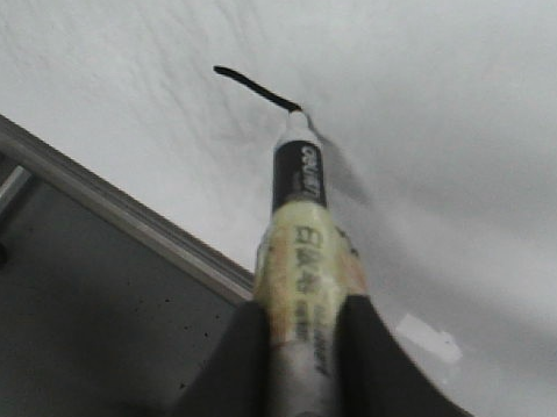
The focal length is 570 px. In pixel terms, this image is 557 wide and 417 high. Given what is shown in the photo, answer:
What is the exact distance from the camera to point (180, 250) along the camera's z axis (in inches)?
9.75

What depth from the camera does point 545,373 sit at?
178mm

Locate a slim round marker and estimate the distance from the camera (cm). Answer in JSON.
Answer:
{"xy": [298, 220], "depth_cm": 13.1}

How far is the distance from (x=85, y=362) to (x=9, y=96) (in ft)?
3.170

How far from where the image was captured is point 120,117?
23.3 cm

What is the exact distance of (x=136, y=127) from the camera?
229 millimetres

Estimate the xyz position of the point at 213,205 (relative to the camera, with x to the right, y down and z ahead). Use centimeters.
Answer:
(-2.6, -0.1, 22.6)

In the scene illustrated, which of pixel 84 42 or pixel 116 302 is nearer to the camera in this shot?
pixel 84 42

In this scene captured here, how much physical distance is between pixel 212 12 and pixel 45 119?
118 millimetres

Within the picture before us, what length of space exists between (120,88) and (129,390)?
3.213 ft

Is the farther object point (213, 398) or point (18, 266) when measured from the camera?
point (18, 266)

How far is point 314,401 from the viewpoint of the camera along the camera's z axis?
9.3 cm

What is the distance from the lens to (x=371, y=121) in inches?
6.65

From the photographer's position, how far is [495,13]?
0.445 ft

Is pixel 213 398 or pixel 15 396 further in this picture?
pixel 15 396

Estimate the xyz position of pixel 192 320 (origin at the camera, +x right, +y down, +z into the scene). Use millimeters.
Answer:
(-166, 215, 1117)

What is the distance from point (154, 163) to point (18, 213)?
1.168 metres

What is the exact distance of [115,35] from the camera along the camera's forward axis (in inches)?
8.32
